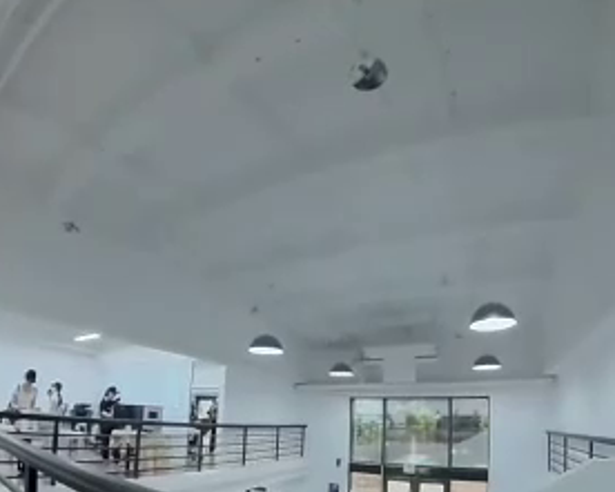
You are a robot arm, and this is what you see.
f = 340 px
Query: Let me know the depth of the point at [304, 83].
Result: approx. 9.2 ft
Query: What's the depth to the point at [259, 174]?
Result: approx. 12.3 ft
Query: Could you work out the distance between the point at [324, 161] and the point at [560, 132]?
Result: approx. 7.5 ft
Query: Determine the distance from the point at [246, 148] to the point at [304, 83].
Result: approx. 3.0 ft
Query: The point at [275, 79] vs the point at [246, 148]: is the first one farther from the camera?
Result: nope
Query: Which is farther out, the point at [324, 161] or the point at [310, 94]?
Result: the point at [324, 161]
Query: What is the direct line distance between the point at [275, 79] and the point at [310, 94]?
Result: approx. 1.1 ft
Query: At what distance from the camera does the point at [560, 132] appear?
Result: approx. 9.3 ft
